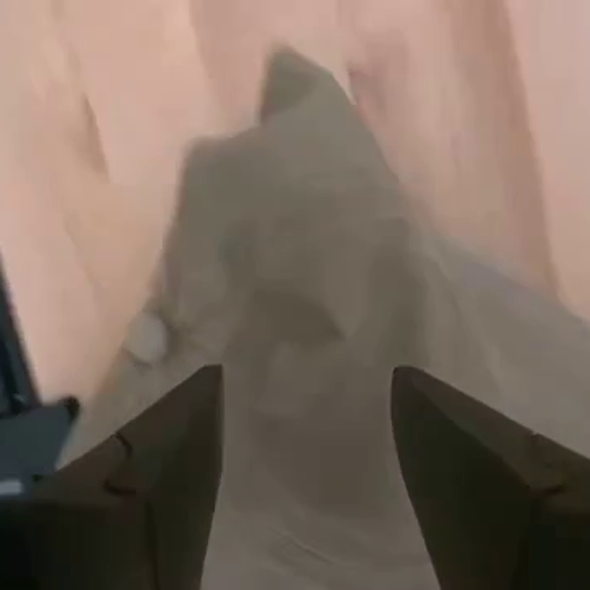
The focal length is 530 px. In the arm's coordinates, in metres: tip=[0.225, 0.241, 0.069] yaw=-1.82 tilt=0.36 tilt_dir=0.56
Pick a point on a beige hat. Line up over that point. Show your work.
Beige hat: pixel (315, 312)
Going straight down, the gripper lands at: (358, 321)
Gap right in the image ~ -0.015 m
Gap up in the image ~ 0.003 m
Image right, in the arm's axes = (cos(yaw), sin(yaw)) = (cos(-1.82), sin(-1.82)) = (-0.247, -0.969)
Image up, in the arm's axes = (-sin(yaw), cos(yaw)) = (0.969, -0.247)
Move = gap right * image right + gap up * image up = -0.015 * (-0.247, -0.969) + 0.003 * (0.969, -0.247) = (0.007, 0.014) m
Goal = tip + move = (0.225, 0.241) + (0.007, 0.014) = (0.232, 0.255) m
Length of the move = sqrt(0.007**2 + 0.014**2) = 0.016 m
Lined up before moving (within 0.02 m)? 0.016 < 0.02, so yes
